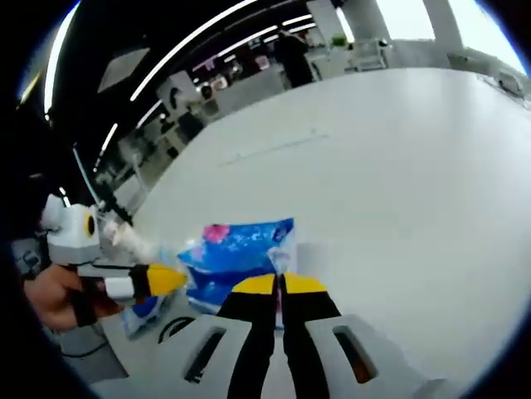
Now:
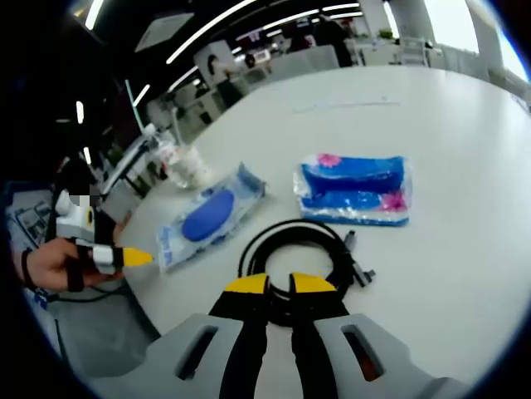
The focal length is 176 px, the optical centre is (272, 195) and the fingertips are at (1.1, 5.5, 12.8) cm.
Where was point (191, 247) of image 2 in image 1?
[138, 321]
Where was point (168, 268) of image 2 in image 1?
[128, 336]
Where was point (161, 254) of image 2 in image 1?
[121, 325]
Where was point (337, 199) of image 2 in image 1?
[215, 292]
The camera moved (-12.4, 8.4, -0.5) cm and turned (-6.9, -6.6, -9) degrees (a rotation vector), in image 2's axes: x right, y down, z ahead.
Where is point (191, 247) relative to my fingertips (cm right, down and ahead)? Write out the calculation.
Same point in image 1: (138, 321)
Lens distortion: too large to triangulate
Depth by eye ≈ 23.5 cm
Right of the camera ≈ -12.2 cm
Down from the camera ≈ 7.8 cm
Offset = (right, down, depth) - fingertips = (-12.2, 7.8, 23.5) - (1.1, 5.5, 12.8) = (-13.3, 2.3, 10.7) cm
Between the fingers? no
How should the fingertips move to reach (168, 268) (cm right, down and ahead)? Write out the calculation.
Same point in image 1: (128, 336)
Lens distortion: too large to triangulate
Depth by eye ≈ 21.6 cm
Right of the camera ≈ -15.7 cm
Down from the camera ≈ 11.0 cm
Offset = (right, down, depth) - fingertips = (-15.7, 11.0, 21.6) - (1.1, 5.5, 12.8) = (-16.8, 5.5, 8.8) cm
Between the fingers? no
